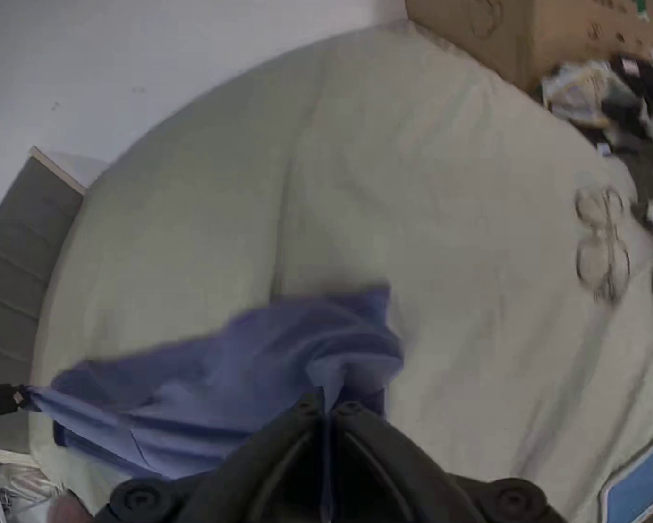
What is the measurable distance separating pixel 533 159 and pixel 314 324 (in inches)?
12.64

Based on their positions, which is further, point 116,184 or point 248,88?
point 116,184

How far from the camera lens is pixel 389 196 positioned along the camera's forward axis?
283mm

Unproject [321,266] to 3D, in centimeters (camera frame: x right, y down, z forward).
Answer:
(-0.5, 0.5, 26.7)

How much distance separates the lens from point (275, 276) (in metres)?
0.279

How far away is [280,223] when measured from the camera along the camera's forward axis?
312mm

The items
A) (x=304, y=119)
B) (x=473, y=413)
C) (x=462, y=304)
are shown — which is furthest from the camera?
(x=304, y=119)

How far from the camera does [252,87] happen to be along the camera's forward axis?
589mm

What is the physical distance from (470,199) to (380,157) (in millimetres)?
123

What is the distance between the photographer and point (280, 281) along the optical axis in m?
0.274

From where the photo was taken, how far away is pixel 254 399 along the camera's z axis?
8.73 inches

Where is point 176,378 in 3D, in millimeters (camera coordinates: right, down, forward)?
(-173, 131, 257)

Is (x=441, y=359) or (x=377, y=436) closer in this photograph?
(x=377, y=436)

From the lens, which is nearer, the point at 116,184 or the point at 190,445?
the point at 190,445

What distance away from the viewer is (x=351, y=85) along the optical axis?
16.98 inches

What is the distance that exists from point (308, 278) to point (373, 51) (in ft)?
1.887

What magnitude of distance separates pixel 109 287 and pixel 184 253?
22.0 centimetres

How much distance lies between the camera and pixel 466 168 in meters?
0.270

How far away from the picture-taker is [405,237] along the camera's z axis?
25.4 cm

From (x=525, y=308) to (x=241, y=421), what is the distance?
0.280 metres

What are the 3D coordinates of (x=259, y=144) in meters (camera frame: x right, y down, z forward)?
(-0.113, -0.199, 0.419)

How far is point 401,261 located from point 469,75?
1.314 feet

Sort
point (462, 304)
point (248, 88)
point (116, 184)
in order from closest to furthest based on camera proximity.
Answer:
point (462, 304), point (248, 88), point (116, 184)
